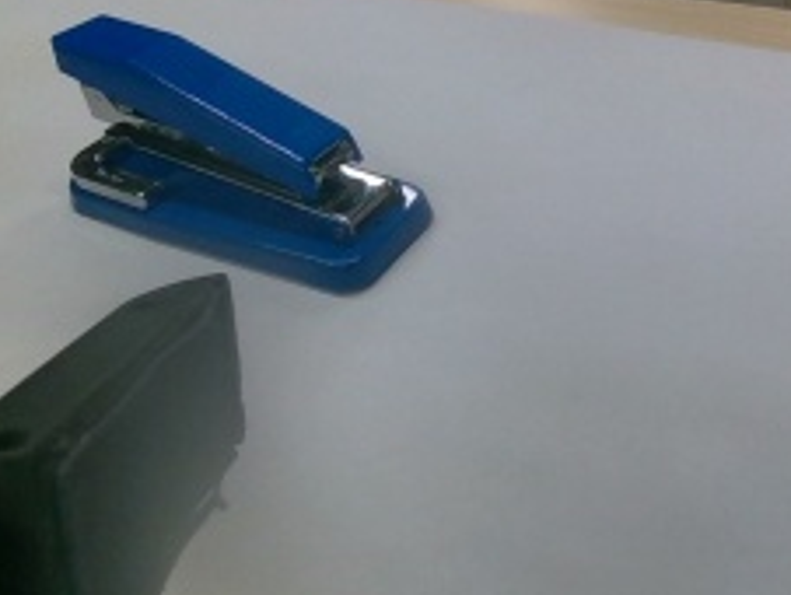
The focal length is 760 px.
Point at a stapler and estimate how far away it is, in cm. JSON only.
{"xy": [222, 173], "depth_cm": 24.7}
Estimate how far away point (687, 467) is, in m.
0.178
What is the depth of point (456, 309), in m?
0.225
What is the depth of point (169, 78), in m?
0.237
